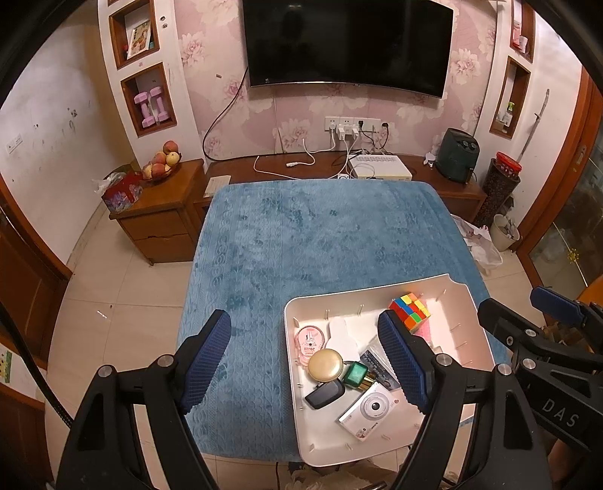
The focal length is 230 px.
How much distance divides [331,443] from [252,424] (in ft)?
0.412

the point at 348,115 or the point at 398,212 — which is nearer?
the point at 398,212

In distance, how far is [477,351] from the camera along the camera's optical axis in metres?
0.279

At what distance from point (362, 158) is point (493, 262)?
1044mm

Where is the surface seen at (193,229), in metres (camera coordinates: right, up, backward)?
(-0.545, 0.115, -1.071)

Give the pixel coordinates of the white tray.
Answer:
(479,328)

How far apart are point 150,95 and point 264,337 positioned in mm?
1331

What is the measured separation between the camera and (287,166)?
4.002 feet

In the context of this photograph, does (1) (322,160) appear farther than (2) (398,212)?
Yes

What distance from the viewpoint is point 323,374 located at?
11.96 inches

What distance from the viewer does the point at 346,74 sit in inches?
34.78

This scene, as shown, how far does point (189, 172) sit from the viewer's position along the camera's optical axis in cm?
105.6

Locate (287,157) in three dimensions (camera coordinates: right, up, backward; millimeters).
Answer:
(-86, 553, -1276)

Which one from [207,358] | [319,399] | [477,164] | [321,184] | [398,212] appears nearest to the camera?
[207,358]

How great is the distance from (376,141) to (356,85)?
1.278ft

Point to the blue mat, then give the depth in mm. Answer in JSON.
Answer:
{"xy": [302, 234], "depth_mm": 515}

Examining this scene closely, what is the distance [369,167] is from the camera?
1.126 m

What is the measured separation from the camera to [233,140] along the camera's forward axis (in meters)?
1.214

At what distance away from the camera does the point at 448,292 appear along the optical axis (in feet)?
1.207
